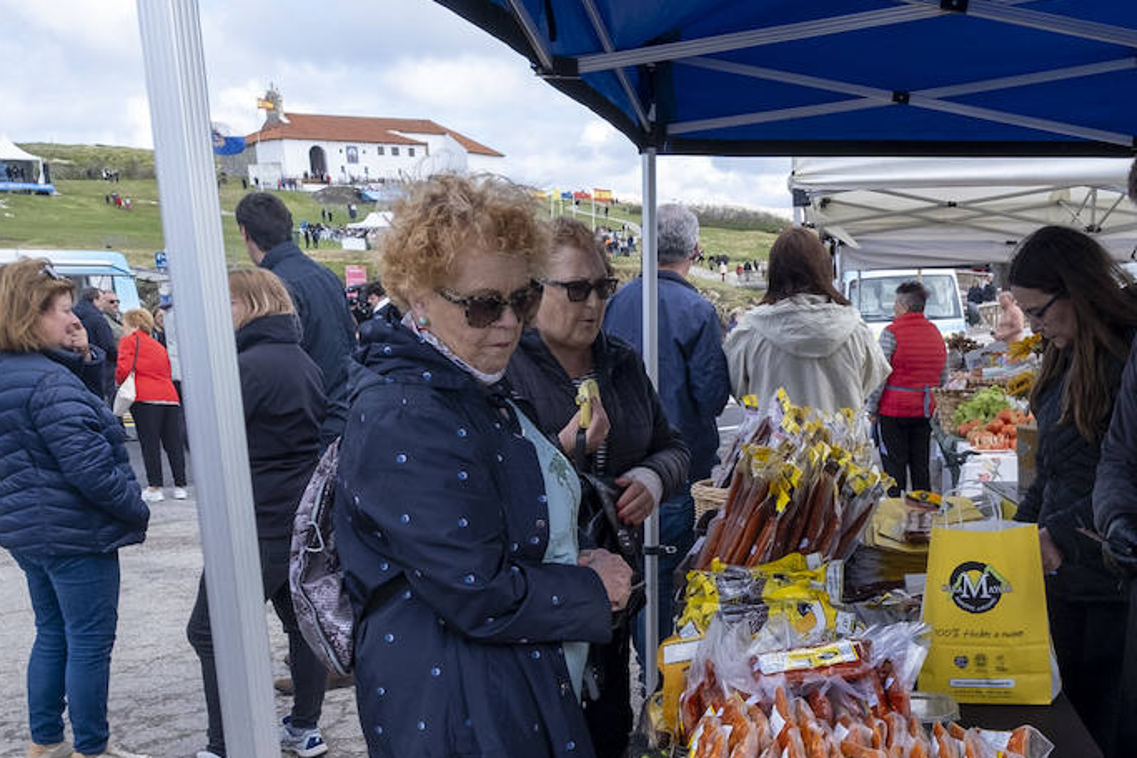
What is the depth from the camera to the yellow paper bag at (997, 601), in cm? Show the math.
Edge pixels: (989, 520), (989, 705)
True size parallel to the image plane ≈ 38.1 cm
Size in pixels = 705 − 520 = 185 px
Focal length ≈ 1150 px
Distance = focal length × true size ÷ size in pixels = 1150 × 38.1 ÷ 185 = 236.8 cm
